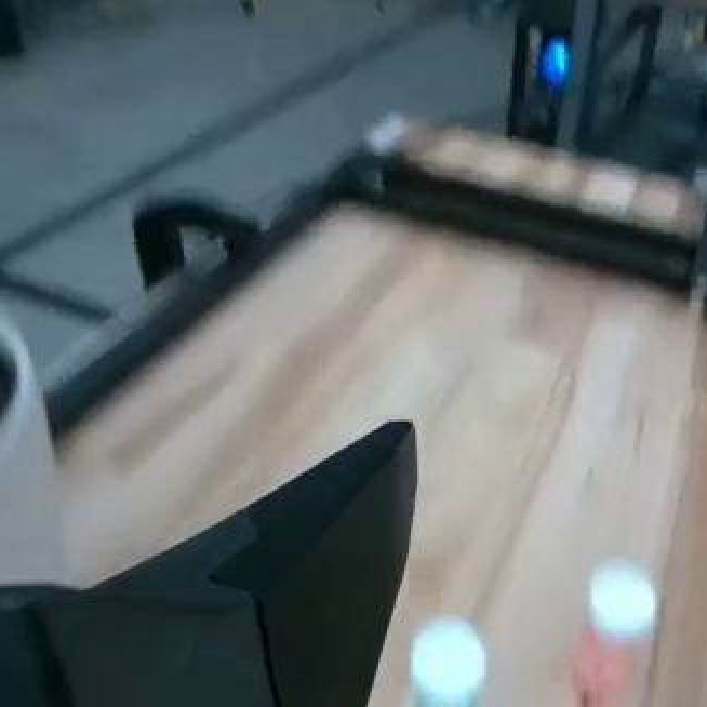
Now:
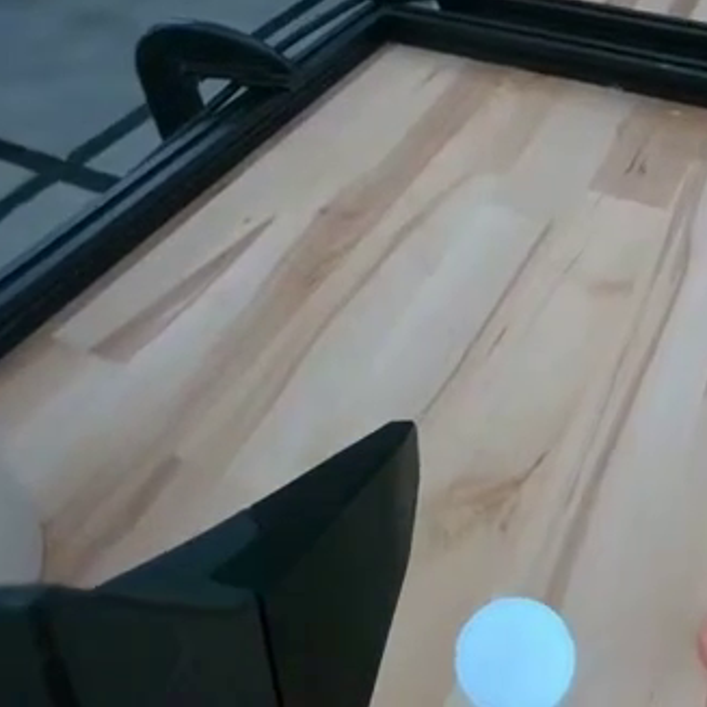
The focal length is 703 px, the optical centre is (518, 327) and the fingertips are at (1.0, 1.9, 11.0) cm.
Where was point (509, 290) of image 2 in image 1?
[438, 415]
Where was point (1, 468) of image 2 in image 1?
[59, 550]
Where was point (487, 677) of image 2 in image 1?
[439, 671]
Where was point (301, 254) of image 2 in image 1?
[272, 385]
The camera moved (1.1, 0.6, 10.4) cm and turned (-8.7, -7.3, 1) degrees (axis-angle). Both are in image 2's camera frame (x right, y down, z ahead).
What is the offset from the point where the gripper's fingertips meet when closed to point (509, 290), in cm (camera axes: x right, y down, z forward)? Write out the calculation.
In image 1: (438, 415)
Lens distortion: small, but the shift is too small to rely on once the turn is undone
Depth by eye: about 31.9 cm
Right of the camera = (x - centre x) * depth / focal length = (509 - 518) * 31.9 / 703 = -0.4 cm
Down from the camera = (y - centre y) * depth / focal length = (290 - 327) * 31.9 / 703 = -1.7 cm
From the fingertips = (right, down, depth) - fingertips = (-0.4, -1.7, 31.9) - (1.0, 1.9, 11.0) = (-1.4, -3.6, 20.9) cm
Between the fingers? no
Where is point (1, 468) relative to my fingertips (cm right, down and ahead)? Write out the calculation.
In image 1: (59, 550)
Lens distortion: small
Without the rotation = (59, 550) rotated by (8.7, 7.3, -1) degrees = (193, 432)
Disparity in x = 193 - 1 = 192 px
Pixels from centre = 193 - 518 = -325 px
Depth = (focal length * move right - pixels from centre * move ahead) / disparity = (703 * 1.1 - (-325) * 10.4) / 192 = (773.3 - (-3380)) / 192 = 4153.3 / 192 = 21.6 cm
Right of the camera: about -16.1 cm
Down from the camera: about 4.4 cm
From the fingertips = (right, down, depth) - fingertips = (-16.1, 4.4, 21.6) - (1.0, 1.9, 11.0) = (-17.1, 2.5, 10.6) cm
Between the fingers? no
